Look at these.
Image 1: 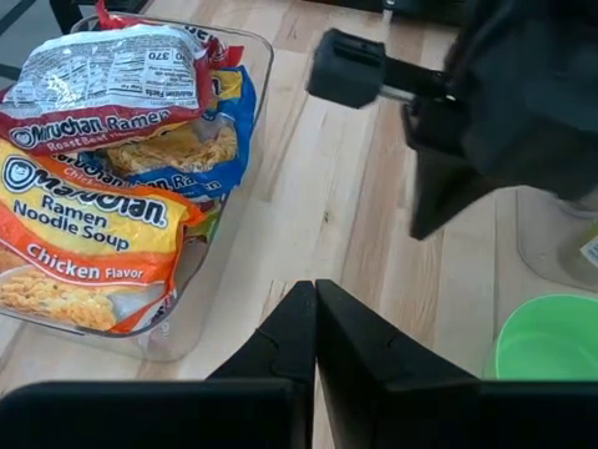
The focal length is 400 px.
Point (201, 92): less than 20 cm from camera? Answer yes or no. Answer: No.
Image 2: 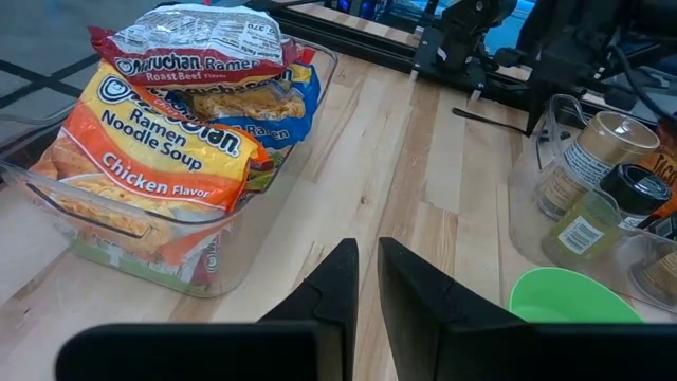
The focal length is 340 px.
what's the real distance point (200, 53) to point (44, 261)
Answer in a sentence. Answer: The straight-line distance between point (200, 53) and point (44, 261) is 19.7 cm.
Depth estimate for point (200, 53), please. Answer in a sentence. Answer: The depth of point (200, 53) is 23.2 cm.
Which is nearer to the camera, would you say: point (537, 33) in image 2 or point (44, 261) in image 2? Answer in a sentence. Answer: Comparing how far point (537, 33) in image 2 and point (44, 261) in image 2 are from the camera, the nearer is point (44, 261) in image 2.
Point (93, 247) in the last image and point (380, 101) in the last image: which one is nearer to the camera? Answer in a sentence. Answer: Out of point (93, 247) in the last image and point (380, 101) in the last image, closest to the camera is point (93, 247) in the last image.
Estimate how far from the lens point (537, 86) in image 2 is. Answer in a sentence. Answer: The camera is separated from point (537, 86) in image 2 by 47.0 cm.
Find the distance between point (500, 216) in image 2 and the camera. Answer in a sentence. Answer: Point (500, 216) in image 2 lies at roughly 38.3 cm from the camera.
